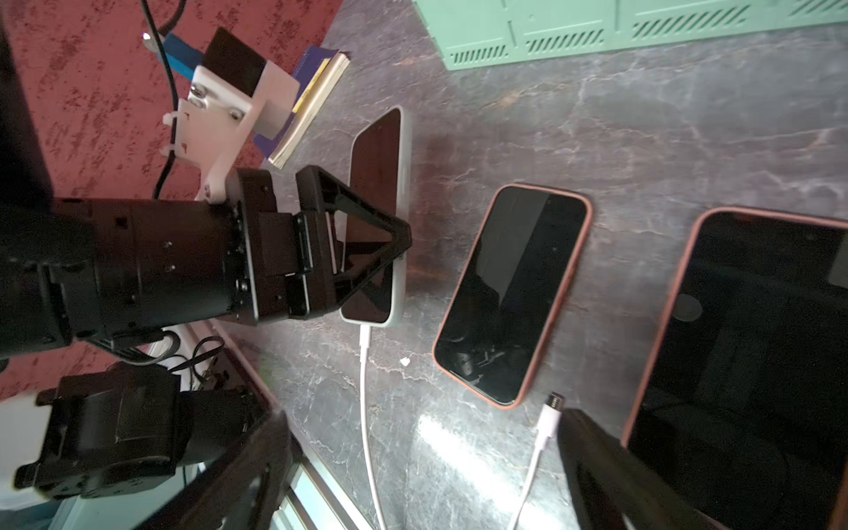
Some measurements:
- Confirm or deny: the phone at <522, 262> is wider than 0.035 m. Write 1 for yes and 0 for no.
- 1
